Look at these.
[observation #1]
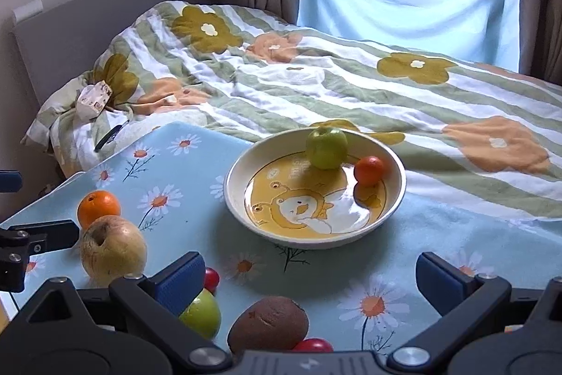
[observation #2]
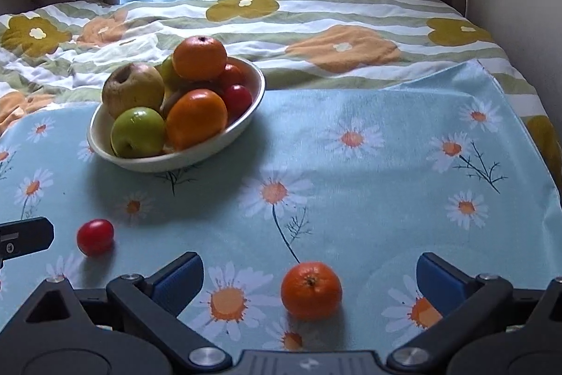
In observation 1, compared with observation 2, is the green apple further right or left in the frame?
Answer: right
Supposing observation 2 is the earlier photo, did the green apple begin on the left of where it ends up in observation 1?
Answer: yes
